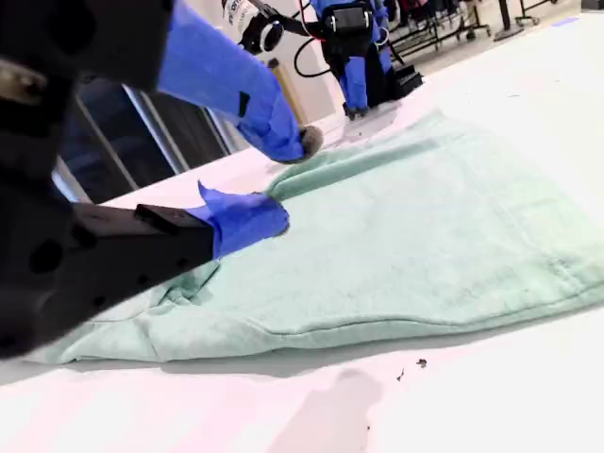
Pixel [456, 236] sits 15 centimetres from the camera.
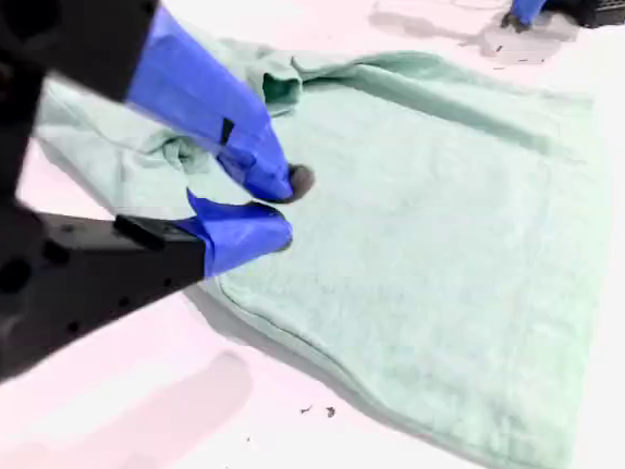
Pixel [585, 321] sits 15 centimetres from the camera.
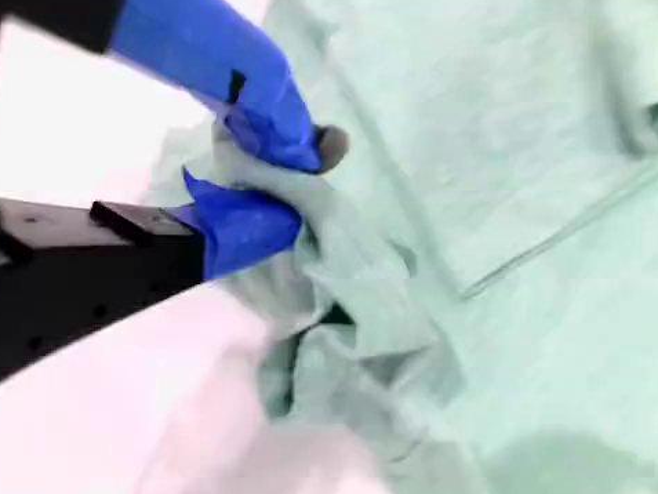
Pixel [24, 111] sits 33 centimetres from the camera.
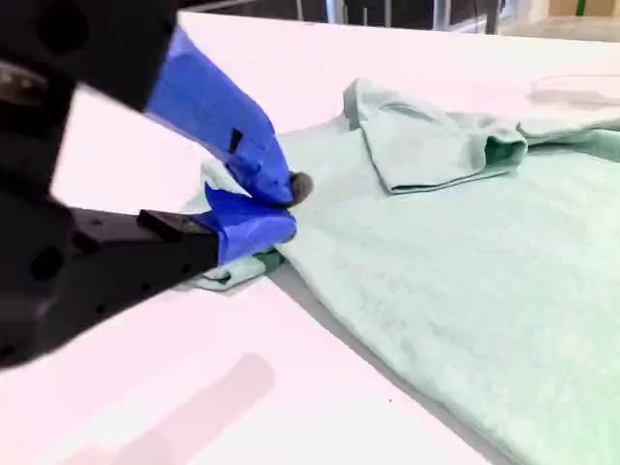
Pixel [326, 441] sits 11 centimetres from the camera.
